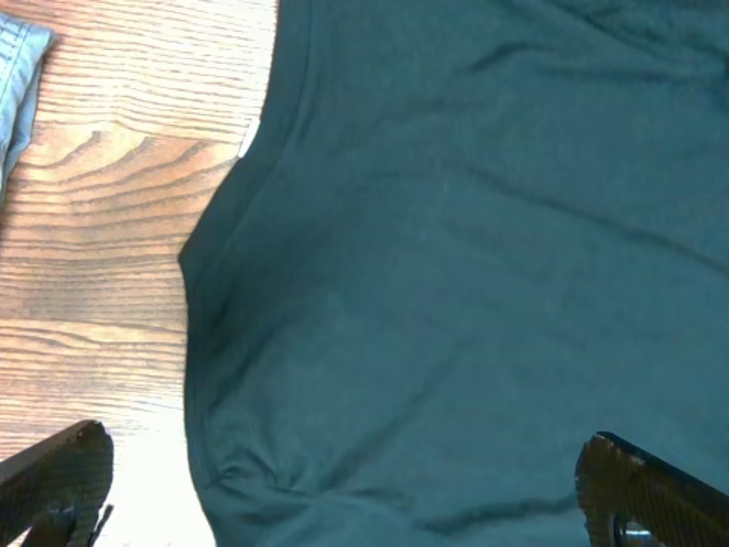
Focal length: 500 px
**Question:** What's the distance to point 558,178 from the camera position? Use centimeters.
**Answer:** roughly 35.3 cm

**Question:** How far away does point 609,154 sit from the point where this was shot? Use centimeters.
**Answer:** roughly 35.7 cm

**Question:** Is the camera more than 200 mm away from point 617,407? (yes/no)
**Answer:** yes

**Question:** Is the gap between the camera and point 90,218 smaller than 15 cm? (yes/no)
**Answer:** no

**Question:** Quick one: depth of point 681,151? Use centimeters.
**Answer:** roughly 36.7 cm

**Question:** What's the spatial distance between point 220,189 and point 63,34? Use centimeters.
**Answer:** roughly 12.5 cm

